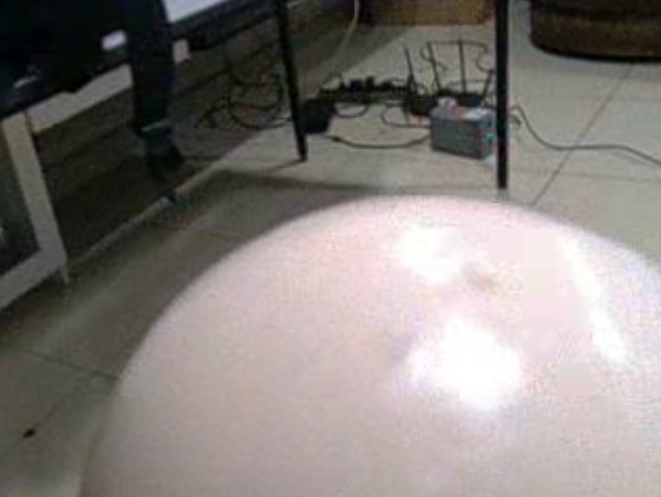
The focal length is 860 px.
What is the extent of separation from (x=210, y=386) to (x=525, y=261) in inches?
1.22

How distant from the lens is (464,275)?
0.244ft

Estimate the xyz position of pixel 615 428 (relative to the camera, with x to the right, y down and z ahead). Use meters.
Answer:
(0.021, 0.013, 0.064)

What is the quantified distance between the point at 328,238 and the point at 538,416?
0.026 m

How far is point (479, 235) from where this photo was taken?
81mm

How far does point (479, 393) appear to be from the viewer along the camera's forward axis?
0.208 feet

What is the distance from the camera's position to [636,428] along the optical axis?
0.211 ft

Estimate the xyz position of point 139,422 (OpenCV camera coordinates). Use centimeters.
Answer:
(-1.6, 1.5, 6.9)

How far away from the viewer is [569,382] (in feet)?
0.216

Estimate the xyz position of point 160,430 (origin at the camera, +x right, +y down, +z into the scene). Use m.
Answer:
(-0.014, 0.015, 0.067)

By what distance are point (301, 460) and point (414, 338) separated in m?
0.013

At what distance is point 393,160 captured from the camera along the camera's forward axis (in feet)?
6.504

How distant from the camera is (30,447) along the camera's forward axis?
4.149 ft

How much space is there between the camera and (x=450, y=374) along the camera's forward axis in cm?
6.4

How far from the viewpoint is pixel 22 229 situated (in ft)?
5.056

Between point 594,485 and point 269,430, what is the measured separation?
2.3 cm
